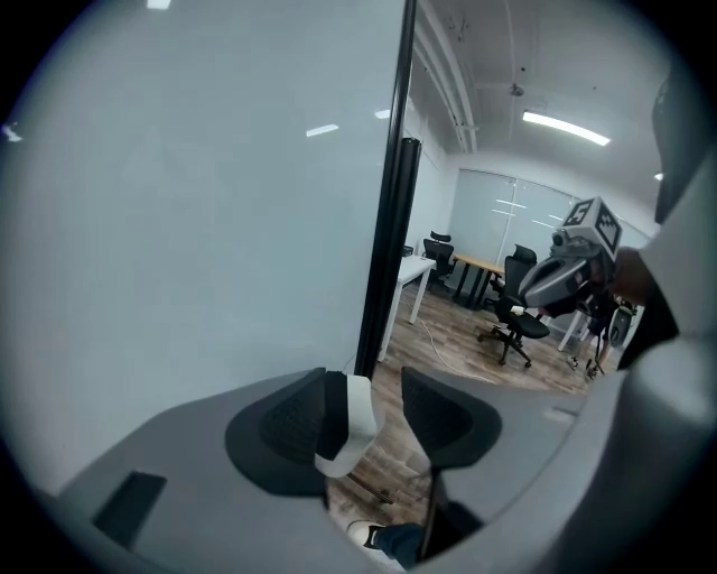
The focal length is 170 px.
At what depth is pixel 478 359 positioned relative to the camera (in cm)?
147.4

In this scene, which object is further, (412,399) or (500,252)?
(500,252)

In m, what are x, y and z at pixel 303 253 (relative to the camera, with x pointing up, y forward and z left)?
(0.018, 0.089, 0.031)

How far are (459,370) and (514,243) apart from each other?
2789 mm

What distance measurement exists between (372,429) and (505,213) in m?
3.89

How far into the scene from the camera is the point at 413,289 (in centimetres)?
289.6

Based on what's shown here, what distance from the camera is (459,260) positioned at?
2.58m

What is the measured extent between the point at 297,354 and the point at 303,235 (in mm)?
80

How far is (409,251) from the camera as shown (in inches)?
68.54

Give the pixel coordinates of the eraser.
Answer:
[344, 417]

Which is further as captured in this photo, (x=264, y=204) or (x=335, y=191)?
(x=335, y=191)

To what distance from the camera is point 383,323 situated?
7.80 inches

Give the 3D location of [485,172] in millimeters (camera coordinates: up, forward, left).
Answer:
(2213, 2458, -2424)

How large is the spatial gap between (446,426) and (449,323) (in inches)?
91.76

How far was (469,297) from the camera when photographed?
257.8cm

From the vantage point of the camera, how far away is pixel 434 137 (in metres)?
2.08

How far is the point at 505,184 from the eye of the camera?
230.4 cm

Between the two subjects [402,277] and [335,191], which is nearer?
[335,191]
